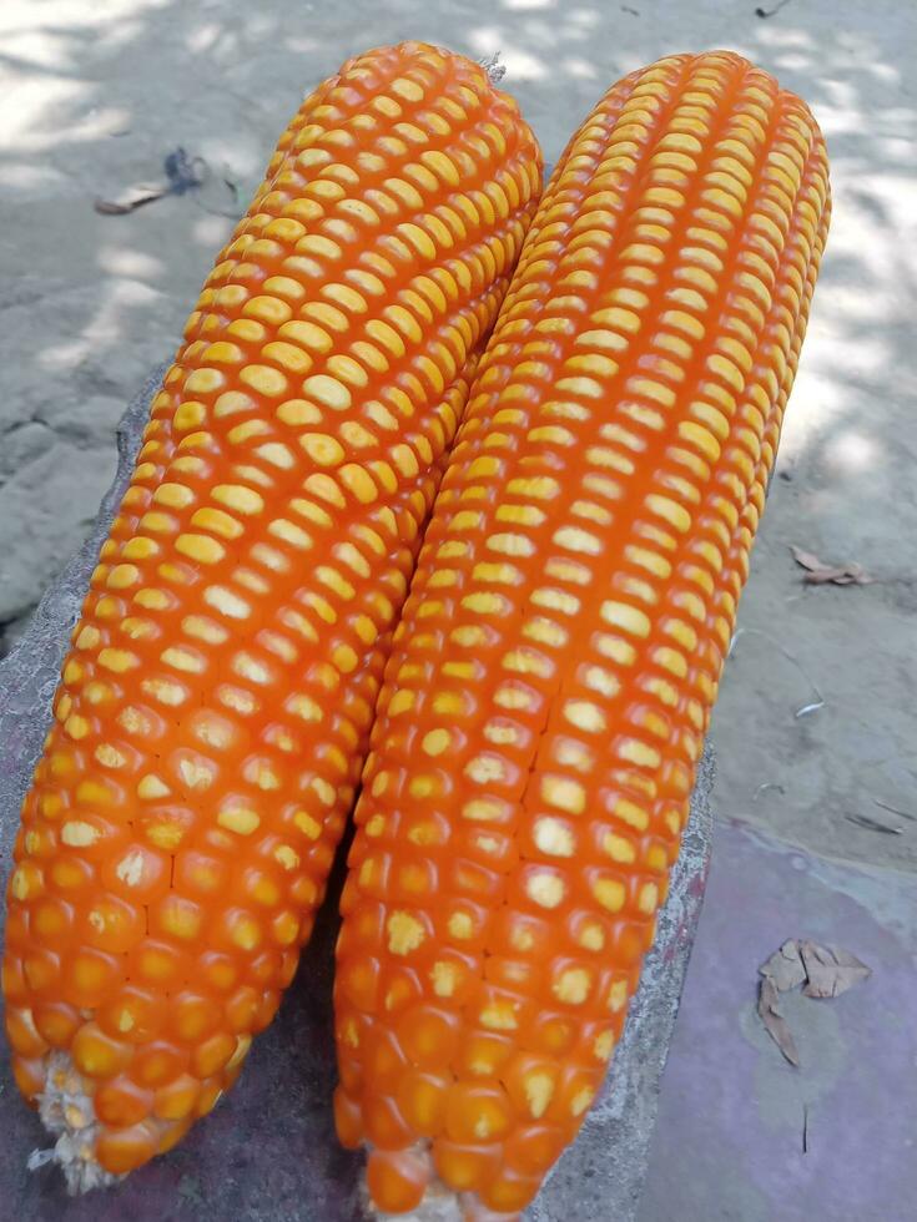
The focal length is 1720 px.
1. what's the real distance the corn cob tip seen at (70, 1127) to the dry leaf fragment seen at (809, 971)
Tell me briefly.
roughly 6.6 in
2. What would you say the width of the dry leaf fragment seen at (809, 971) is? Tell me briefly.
The dry leaf fragment seen at (809, 971): about 0.6 in.
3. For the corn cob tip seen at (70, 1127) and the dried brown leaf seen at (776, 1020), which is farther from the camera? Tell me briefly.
My answer is the dried brown leaf.
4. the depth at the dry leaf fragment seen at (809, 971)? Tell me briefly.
Close to 14.6 in.
